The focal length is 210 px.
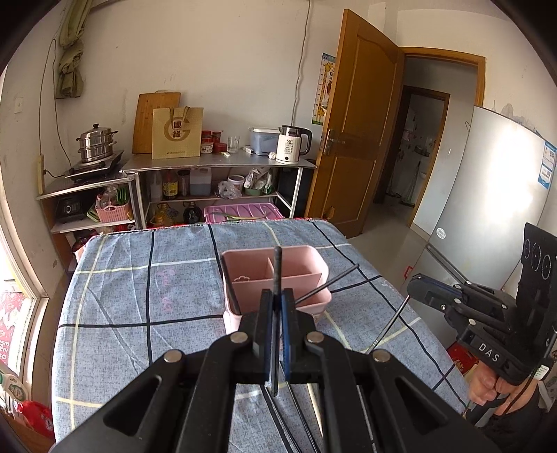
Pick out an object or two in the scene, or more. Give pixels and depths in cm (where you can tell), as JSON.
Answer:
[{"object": "fridge", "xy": [487, 215]}, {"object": "pink divided utensil basket", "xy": [299, 269], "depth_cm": 35.5}, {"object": "black chopstick", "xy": [277, 264], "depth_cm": 14.0}]

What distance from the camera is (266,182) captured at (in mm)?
1631

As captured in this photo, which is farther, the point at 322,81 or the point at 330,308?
the point at 322,81

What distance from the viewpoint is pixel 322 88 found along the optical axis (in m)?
1.473

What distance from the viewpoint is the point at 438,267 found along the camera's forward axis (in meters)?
0.848

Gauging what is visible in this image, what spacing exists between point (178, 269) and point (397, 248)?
2277 mm

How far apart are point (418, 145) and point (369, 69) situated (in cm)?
271.6

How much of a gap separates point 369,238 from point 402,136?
2.001m

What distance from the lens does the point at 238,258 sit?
1.039 feet

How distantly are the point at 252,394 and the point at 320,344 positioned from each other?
0.863 ft

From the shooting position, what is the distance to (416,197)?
3395 millimetres

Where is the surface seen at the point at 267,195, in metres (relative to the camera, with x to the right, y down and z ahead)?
(-0.064, -0.344, 1.662)

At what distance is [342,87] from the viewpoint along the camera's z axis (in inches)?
43.09

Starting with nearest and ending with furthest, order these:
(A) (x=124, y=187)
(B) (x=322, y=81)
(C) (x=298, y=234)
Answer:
1. (C) (x=298, y=234)
2. (A) (x=124, y=187)
3. (B) (x=322, y=81)

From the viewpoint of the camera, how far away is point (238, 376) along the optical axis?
0.067 meters

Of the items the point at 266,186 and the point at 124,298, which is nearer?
the point at 124,298

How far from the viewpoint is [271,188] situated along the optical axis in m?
1.665

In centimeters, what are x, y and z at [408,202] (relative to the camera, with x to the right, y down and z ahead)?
(253.4, -69.7, 348.5)
